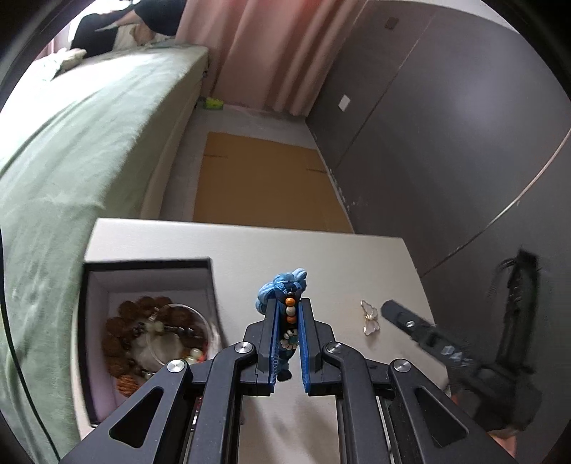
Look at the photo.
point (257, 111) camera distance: 1.339 meters
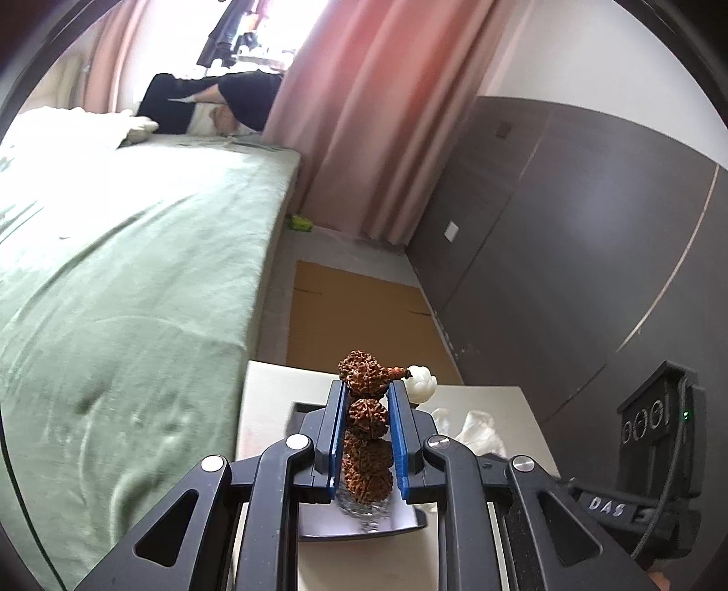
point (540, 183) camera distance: 0.817 meters
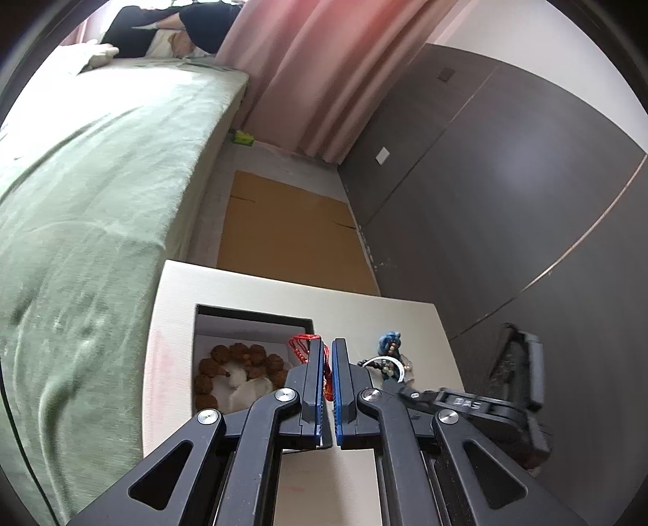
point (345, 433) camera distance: 0.066 meters
